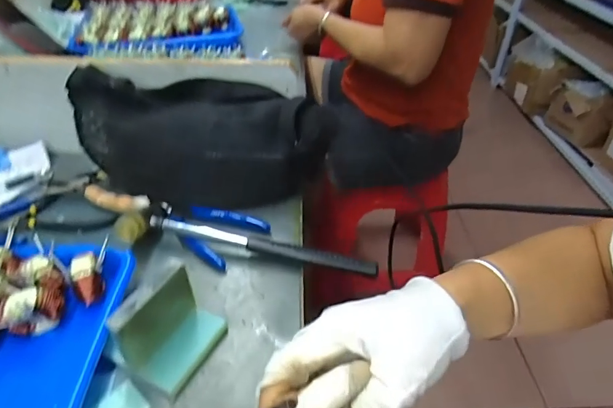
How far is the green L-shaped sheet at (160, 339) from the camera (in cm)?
30.4
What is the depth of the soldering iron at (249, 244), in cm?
39.7
